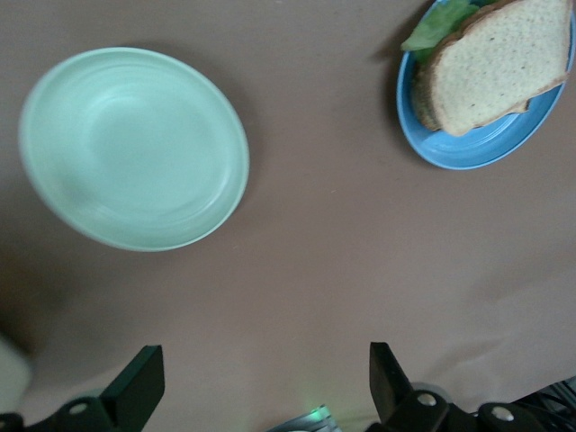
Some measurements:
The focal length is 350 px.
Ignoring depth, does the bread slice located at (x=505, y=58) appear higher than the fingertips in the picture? yes
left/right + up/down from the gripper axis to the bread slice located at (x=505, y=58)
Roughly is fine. right: 0.21 m and up: 0.20 m
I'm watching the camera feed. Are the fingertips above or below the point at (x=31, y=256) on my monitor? below
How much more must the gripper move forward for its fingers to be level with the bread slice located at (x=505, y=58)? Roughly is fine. approximately 0.18 m
